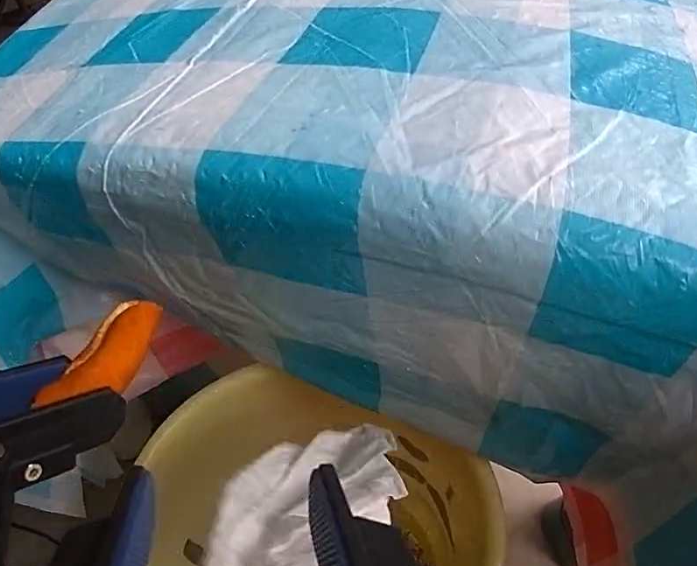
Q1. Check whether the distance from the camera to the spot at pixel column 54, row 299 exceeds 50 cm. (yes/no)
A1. No.

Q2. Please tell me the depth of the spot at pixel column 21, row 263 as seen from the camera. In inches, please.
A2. 10.9

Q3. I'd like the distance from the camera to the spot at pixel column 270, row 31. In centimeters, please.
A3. 21.4

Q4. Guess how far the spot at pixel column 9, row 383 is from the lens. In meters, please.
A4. 0.128

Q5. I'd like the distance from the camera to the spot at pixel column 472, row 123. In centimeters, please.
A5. 15.8

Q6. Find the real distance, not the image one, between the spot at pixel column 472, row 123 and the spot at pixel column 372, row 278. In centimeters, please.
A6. 5.8

